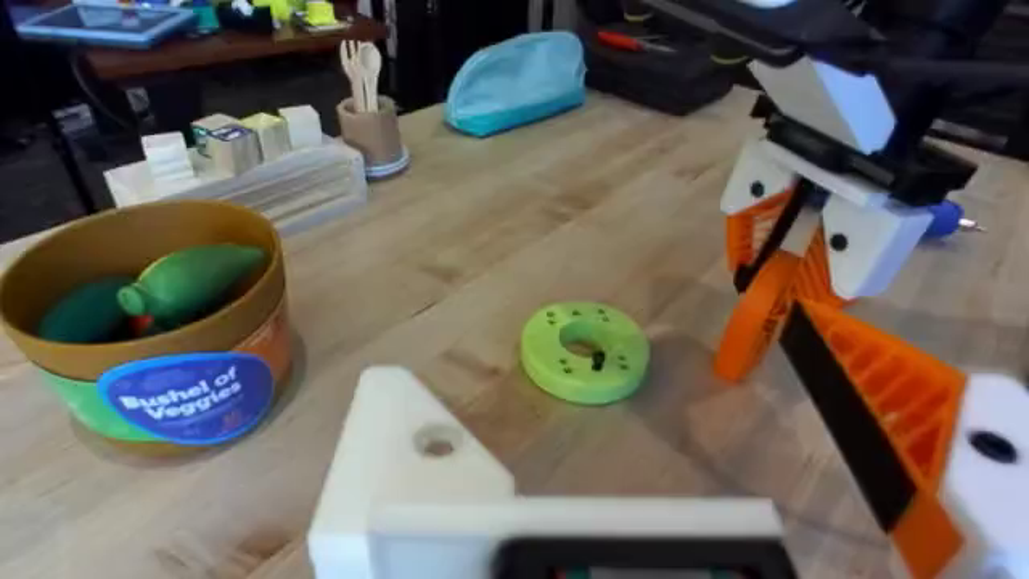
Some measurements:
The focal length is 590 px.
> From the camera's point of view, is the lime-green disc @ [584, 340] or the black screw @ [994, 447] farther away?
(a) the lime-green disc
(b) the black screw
a
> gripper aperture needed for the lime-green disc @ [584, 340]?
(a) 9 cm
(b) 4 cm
a
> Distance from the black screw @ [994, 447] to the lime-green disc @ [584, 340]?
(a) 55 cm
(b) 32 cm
b
